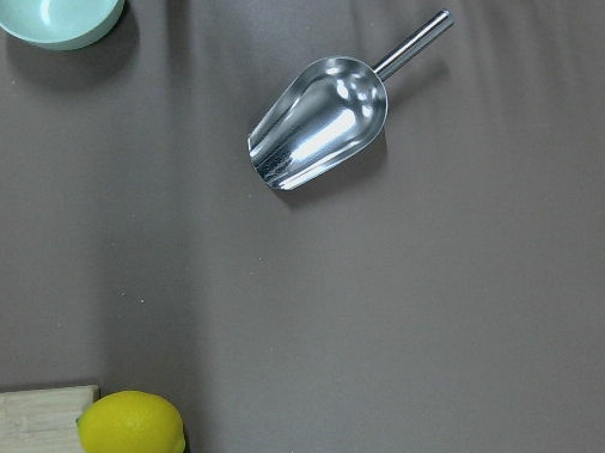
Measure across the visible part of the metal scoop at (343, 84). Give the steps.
Physical size ≈ 8.9 cm
Endpoints: (318, 60), (384, 122)
Apparent size = √((384 - 318)² + (122 - 60)²) = 91 px
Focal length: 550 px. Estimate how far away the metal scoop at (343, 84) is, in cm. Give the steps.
Distance = focal length · physical size / apparent size = 550 · 8.9 / 91 = 53.8 cm
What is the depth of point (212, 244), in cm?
53.5
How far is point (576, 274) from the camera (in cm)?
53.9
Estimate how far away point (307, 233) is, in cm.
54.0
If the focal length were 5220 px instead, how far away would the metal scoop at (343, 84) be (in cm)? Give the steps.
Distance = focal length · physical size / apparent size = 5220 · 8.9 / 91 = 510.5 cm
